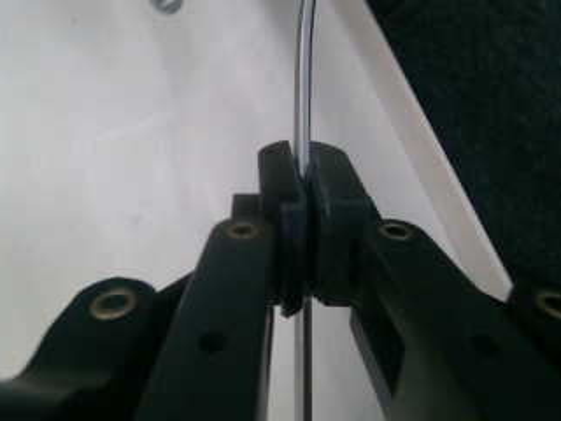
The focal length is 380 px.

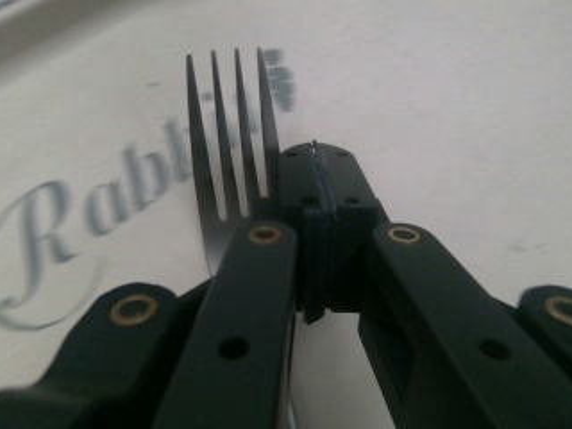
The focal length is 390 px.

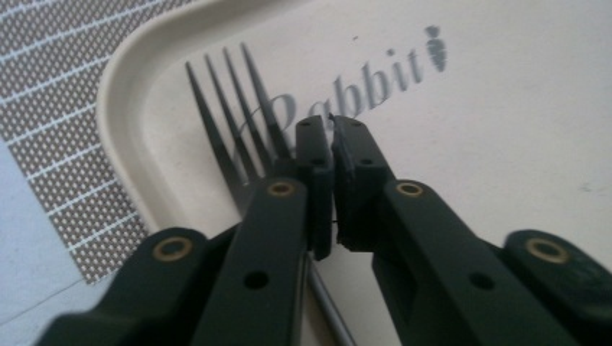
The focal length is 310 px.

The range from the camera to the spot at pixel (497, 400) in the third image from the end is 4.6 centimeters.
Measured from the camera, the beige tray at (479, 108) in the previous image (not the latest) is 12.4 centimeters away.
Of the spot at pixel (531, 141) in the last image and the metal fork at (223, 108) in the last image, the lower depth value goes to the metal fork at (223, 108) in the last image.
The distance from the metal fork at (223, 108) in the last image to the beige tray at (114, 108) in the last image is 3.2 centimeters.
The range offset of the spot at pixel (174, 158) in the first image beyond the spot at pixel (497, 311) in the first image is 11.4 centimeters.
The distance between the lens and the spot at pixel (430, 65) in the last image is 12.8 centimeters.
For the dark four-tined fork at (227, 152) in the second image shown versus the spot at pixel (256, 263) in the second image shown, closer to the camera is the spot at pixel (256, 263) in the second image shown.
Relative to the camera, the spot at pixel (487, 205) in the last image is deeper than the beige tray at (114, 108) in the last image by 3.0 centimeters.
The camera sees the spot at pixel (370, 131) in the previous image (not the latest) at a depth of 11.7 centimeters.
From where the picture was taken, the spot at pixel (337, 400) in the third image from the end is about 15.2 centimeters away.
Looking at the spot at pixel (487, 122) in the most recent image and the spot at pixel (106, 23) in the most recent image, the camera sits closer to the spot at pixel (106, 23) in the most recent image.
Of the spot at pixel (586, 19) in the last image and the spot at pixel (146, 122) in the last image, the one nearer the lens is the spot at pixel (146, 122) in the last image.
